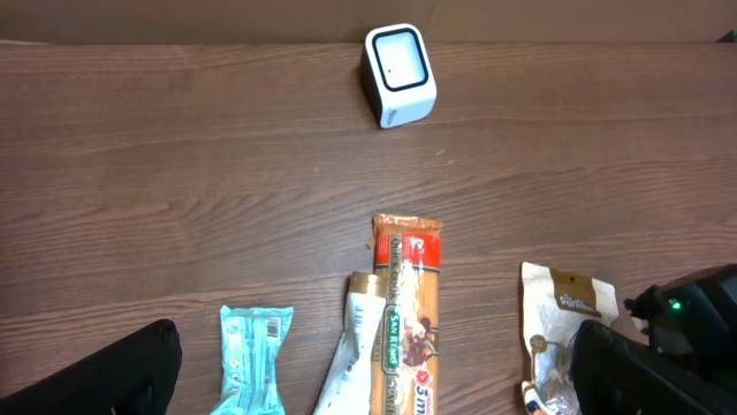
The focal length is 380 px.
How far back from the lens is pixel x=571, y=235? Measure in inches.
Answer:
22.9 inches or so.
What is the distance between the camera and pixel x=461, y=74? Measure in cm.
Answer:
The depth is 64.3 centimeters.
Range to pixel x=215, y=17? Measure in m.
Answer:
Close to 0.548 meters.
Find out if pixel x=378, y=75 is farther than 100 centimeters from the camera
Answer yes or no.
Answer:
No.
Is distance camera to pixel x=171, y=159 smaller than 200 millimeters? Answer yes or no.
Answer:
No.
